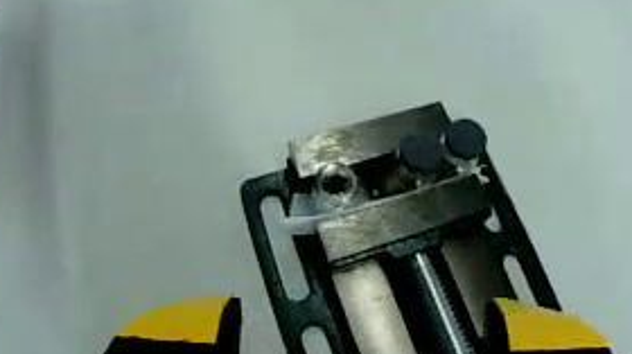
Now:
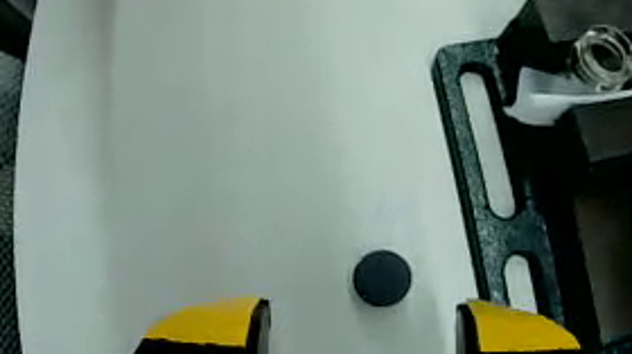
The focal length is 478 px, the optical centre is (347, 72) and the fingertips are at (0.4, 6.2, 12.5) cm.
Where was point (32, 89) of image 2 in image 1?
out of view
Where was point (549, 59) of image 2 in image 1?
[306, 187]
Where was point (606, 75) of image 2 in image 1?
[338, 197]
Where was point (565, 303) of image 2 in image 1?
out of view
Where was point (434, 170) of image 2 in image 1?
[253, 268]
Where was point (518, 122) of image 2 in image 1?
[294, 233]
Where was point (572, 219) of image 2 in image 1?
[338, 299]
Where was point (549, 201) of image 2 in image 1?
[326, 286]
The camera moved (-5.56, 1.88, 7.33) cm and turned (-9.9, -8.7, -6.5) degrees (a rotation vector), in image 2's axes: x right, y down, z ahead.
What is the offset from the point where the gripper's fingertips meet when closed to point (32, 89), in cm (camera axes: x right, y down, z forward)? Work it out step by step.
Same point in image 1: out of view, so can't triangulate
Depth by eye ≈ 18.8 cm
Right of the camera ≈ -14.7 cm
Down from the camera ≈ 0.8 cm
From the fingertips = (right, down, depth) - fingertips = (-14.7, 0.8, 18.8) - (0.4, 6.2, 12.5) = (-15.1, -5.4, 6.3) cm
Is that point where the fingertips would close? no
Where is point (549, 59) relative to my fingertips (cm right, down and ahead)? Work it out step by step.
Same point in image 1: (306, 187)
Lens distortion: too large to triangulate
Depth by eye ≈ 14.6 cm
Right of the camera ≈ 6.6 cm
Down from the camera ≈ -0.4 cm
From the fingertips = (right, down, depth) - fingertips = (6.6, -0.4, 14.6) - (0.4, 6.2, 12.5) = (6.2, -6.6, 2.1) cm
Is that point where the fingertips would close? no
